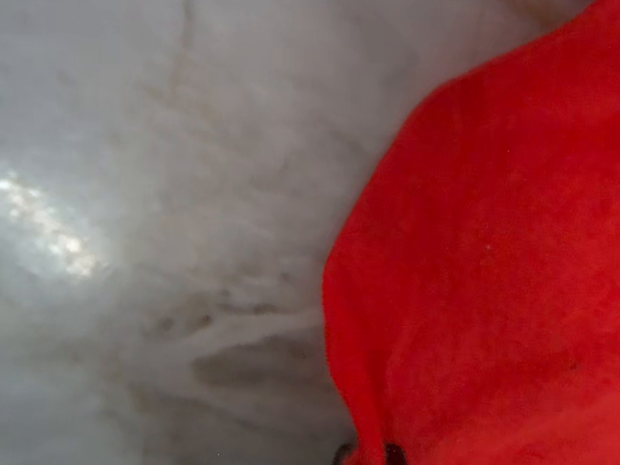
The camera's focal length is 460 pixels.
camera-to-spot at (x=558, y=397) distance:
105 millimetres
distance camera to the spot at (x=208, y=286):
87 millimetres
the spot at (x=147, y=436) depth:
93 millimetres
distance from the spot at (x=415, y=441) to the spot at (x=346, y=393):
23 millimetres
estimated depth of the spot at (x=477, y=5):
79 millimetres
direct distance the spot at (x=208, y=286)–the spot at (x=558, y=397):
84 millimetres
